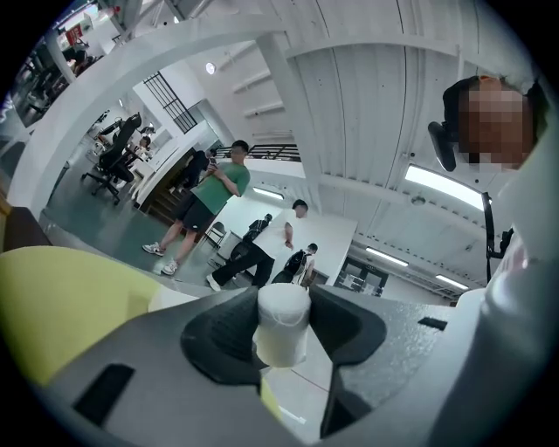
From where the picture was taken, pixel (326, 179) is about 2.4 metres away.
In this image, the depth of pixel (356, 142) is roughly 1.6 metres.
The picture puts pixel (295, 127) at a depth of 1.7 metres.
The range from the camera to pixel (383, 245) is 3.2 metres.
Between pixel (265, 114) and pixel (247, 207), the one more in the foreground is pixel (247, 207).
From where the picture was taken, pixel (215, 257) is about 2.8 metres away.
